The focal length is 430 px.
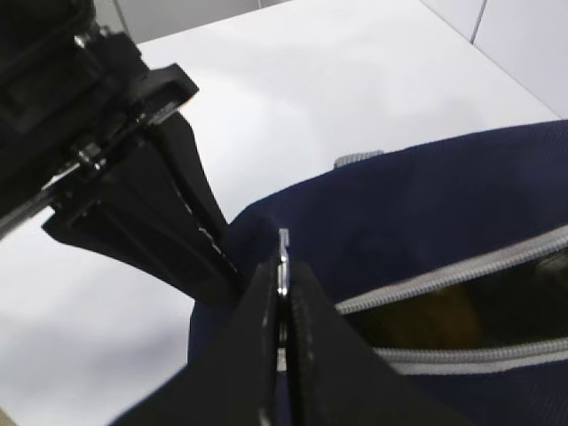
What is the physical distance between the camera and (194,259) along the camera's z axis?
0.180 metres

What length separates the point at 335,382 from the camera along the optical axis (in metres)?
0.066

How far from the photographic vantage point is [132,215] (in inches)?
6.72

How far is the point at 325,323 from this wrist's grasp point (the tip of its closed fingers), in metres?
0.037

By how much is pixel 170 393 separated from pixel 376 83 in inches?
21.46

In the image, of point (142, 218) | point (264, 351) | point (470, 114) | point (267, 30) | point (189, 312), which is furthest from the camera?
point (267, 30)

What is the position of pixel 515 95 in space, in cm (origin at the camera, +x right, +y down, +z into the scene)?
(27.7, -12.3, 53.1)

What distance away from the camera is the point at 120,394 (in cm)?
33.5

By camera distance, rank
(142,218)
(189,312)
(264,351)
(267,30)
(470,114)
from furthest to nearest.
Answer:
1. (267,30)
2. (470,114)
3. (189,312)
4. (142,218)
5. (264,351)

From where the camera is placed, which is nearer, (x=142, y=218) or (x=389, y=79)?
(x=142, y=218)

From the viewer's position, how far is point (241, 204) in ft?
1.475

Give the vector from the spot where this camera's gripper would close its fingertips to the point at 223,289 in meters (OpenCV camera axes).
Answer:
(-0.025, 0.014, 0.063)

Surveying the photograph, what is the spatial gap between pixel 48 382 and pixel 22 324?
62 millimetres

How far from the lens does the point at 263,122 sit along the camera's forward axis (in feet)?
1.742

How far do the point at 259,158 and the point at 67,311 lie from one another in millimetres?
242

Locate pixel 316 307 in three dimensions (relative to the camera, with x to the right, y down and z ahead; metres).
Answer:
(0.006, 0.023, 0.090)

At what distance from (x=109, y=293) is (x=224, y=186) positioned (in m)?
0.155

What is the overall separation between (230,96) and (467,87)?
29.8cm

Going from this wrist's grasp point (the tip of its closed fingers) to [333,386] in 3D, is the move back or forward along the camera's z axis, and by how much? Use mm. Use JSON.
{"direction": "back", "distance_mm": 57}

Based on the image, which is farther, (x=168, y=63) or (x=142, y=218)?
(x=168, y=63)

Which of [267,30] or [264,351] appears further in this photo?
[267,30]

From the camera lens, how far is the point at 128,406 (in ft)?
1.081

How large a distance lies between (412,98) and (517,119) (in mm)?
121

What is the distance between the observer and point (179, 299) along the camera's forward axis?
0.379 meters

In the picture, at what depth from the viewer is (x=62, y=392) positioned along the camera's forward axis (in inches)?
13.30

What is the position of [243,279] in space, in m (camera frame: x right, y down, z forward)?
(-0.018, 0.035, 0.187)

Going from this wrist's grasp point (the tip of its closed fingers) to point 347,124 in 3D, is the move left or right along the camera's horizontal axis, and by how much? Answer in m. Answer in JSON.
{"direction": "right", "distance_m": 0.075}
